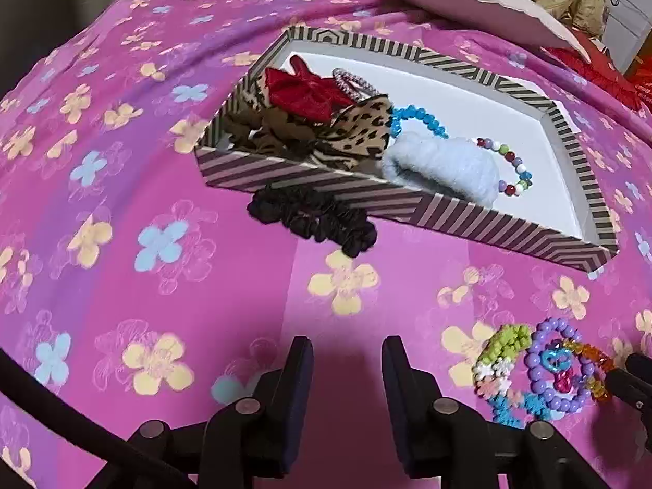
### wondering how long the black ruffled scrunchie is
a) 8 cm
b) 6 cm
a

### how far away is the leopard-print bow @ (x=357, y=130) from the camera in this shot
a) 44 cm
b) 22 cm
b

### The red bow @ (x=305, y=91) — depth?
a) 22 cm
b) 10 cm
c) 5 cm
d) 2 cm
a

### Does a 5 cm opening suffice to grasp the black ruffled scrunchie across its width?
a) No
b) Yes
b

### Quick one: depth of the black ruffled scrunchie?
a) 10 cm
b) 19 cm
b

